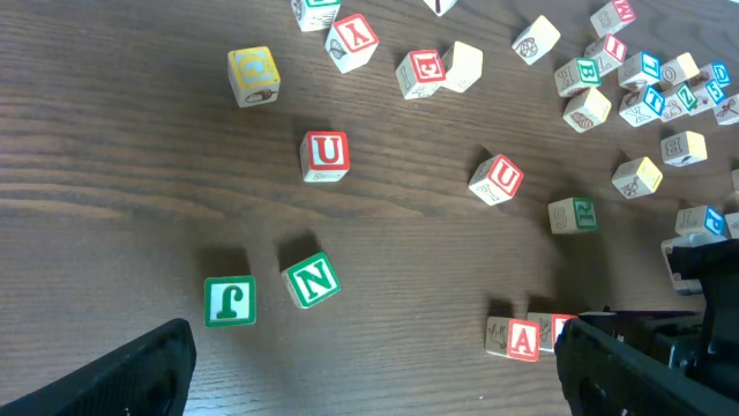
For the fingertips to be even with the green block at (312, 279), the arm must advance 14 centimeters.
The forward offset of the red-edged block at (524, 329) from the gripper's fingertips along the tool axis is 16 centimeters.
The distance separating the cube at (252, 68) from the fingertips is 24 centimeters.
